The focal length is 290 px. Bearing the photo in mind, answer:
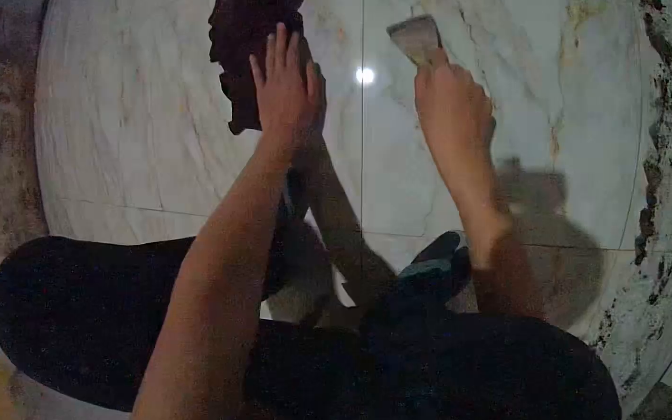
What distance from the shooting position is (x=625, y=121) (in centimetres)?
28.7

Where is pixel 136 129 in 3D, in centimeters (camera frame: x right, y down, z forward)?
(-48.8, -19.3, 56.5)

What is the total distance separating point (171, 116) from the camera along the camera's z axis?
528 millimetres

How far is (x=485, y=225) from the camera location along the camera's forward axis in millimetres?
258

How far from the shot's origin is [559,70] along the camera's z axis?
30.9 centimetres

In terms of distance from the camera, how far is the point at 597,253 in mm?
362

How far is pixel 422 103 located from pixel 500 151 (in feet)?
0.560

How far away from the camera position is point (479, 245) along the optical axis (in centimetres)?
26.2

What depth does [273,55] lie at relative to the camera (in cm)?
38.5

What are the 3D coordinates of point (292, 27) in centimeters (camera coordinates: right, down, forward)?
(-7.2, -27.6, 38.0)

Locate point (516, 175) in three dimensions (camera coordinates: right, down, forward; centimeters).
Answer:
(27.1, -5.3, 37.8)

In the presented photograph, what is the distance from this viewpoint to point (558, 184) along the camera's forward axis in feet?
1.178

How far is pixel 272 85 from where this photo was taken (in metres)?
0.389

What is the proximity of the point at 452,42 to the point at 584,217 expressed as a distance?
1.175ft
